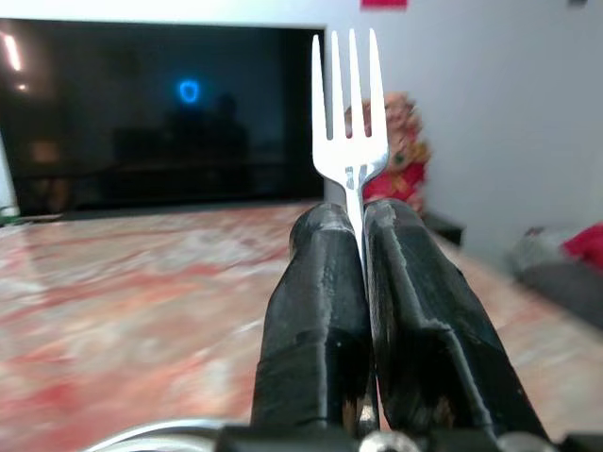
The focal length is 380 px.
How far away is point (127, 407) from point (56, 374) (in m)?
0.094

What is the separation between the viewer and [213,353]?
365 millimetres

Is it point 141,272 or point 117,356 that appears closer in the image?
point 117,356

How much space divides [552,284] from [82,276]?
3.085 feet

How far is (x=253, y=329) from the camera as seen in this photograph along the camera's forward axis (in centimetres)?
40.2

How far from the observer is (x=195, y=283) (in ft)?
1.683

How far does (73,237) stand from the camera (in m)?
0.778

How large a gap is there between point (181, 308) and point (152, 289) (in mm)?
74

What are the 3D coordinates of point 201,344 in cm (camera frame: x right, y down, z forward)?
(-10.1, 12.0, 37.9)

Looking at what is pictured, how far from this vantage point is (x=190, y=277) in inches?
20.83

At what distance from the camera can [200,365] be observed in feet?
1.140

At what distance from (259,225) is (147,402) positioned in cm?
50.5

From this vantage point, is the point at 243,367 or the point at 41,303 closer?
the point at 243,367

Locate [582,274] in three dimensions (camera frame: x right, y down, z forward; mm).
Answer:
(648, 111, 857)

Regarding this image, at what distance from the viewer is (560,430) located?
10.64 inches

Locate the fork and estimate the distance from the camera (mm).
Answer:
[350, 156], 115 mm

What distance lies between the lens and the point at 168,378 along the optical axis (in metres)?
0.331

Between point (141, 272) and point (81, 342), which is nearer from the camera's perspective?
point (81, 342)
